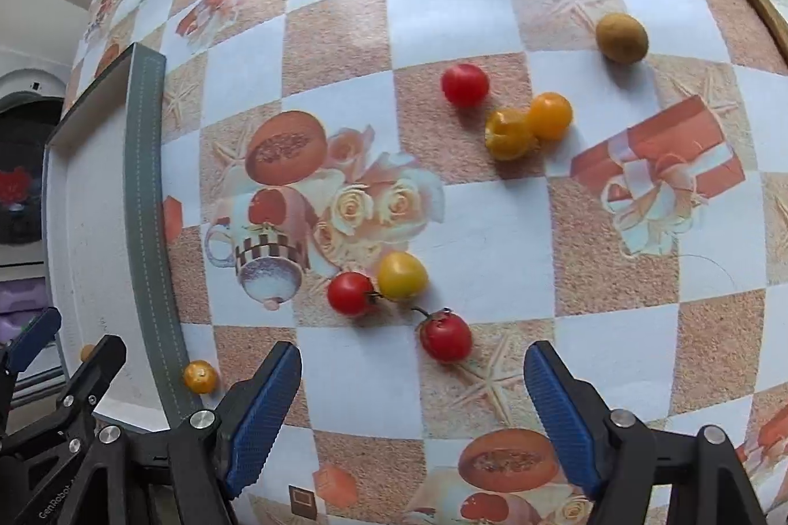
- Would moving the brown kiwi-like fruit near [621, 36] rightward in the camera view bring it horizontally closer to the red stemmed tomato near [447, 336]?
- no
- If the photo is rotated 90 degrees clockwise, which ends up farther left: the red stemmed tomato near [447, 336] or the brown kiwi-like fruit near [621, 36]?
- the red stemmed tomato
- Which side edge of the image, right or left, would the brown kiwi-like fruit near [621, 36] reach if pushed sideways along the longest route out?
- left
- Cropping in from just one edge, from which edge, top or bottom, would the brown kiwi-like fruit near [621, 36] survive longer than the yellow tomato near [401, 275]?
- bottom
